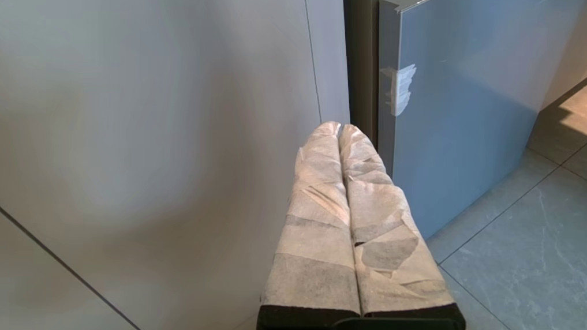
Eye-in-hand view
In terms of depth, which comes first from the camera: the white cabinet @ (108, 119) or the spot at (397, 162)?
Looks like the white cabinet @ (108, 119).

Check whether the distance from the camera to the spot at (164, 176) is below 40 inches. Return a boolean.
true

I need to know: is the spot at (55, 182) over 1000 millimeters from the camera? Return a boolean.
false

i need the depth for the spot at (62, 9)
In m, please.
Depth: 0.37 meters.

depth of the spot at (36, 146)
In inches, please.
Somewhere near 17 inches.

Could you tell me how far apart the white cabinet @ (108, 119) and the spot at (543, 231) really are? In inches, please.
Approximately 46 inches.

